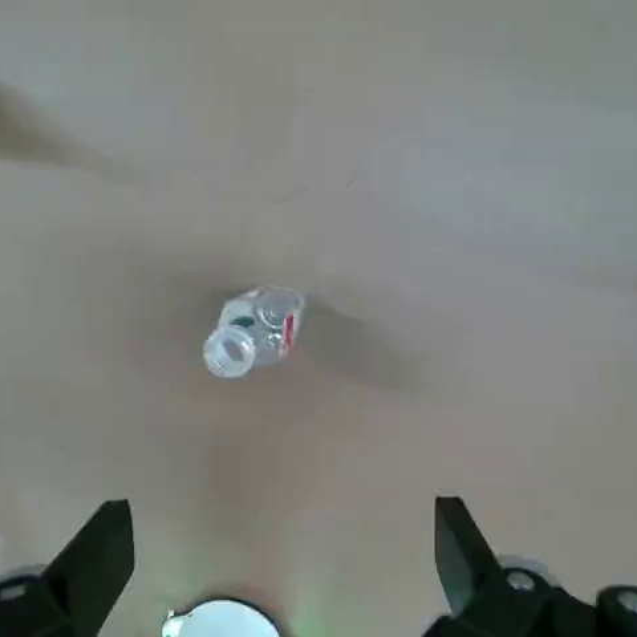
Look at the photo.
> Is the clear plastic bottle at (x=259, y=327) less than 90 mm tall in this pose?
No
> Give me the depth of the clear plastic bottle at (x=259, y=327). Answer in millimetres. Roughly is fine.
About 452 mm
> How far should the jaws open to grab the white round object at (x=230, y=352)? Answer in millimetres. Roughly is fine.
About 44 mm
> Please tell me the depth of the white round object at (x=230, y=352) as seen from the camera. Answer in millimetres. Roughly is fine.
About 421 mm
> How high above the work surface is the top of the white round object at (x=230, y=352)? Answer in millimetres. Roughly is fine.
About 190 mm
